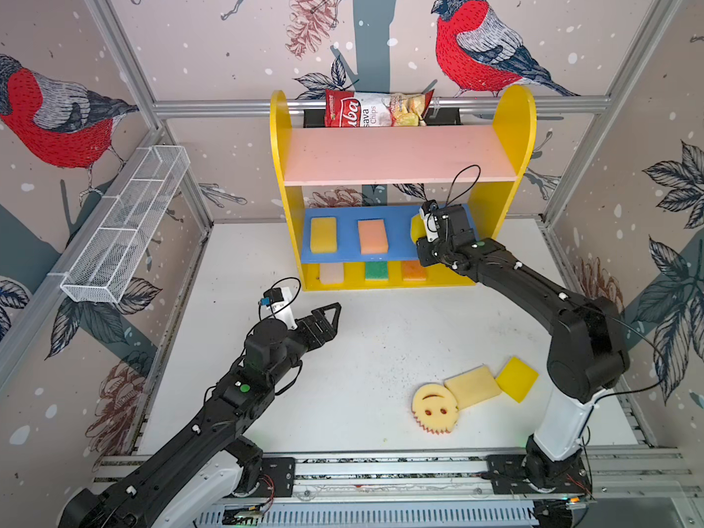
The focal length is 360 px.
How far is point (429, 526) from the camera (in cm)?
70.0
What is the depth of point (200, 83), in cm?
92.2
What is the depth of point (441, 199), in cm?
121.8
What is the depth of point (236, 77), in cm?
91.4
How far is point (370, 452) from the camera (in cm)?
77.7
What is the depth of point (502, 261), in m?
0.63
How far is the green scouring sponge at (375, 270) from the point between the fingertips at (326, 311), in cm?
30.9
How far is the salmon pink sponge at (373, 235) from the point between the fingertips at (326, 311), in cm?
27.1
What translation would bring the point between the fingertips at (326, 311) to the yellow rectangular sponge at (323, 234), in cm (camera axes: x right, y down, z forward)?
-2.4, -17.8, 18.3
